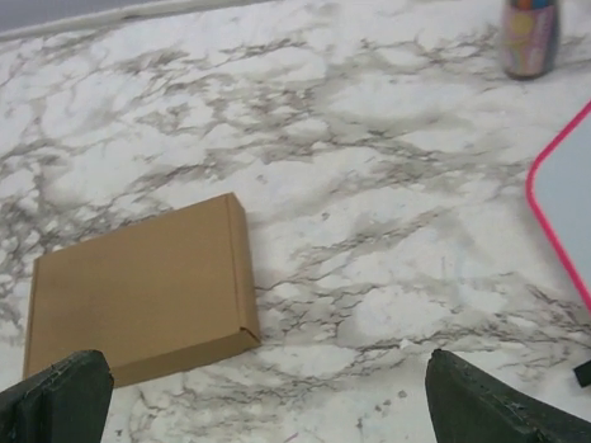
Taken left-right from the claw, the box @ (141, 292) is located 11.1 cm to the left.
For the fingertips to be even with the box @ (141, 292), the arm must advance 20.8 cm.
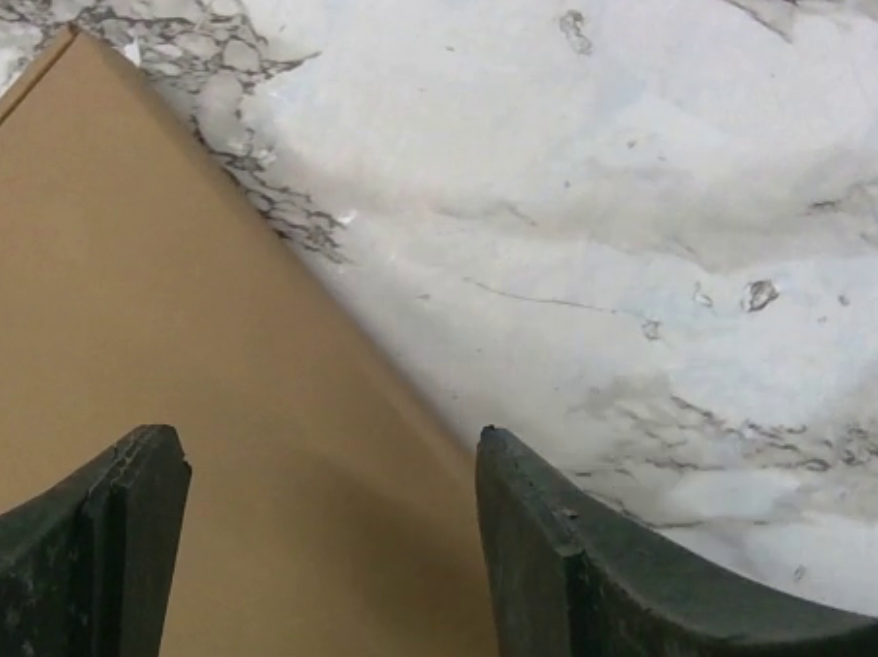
Taken left-right from the claw, the box @ (80, 301) is located 6.4 cm to the left.
For the fingertips to be even with the box @ (80, 301), the arm must advance 6.2 cm.
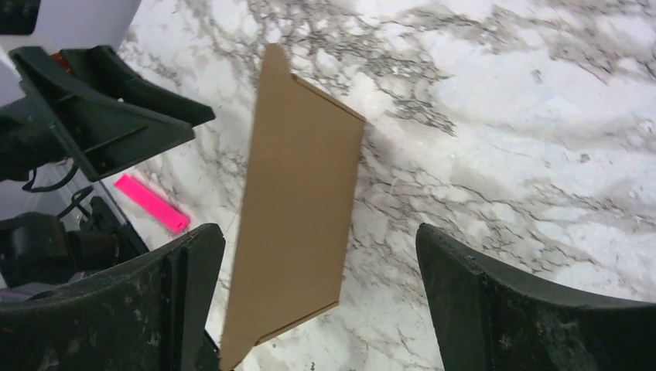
Taken left-right from the claw, the paper box @ (308, 129) is located 1.2 cm to the left.
For the fingertips to be even with the paper box @ (308, 129), the arm must advance 12.4 cm.
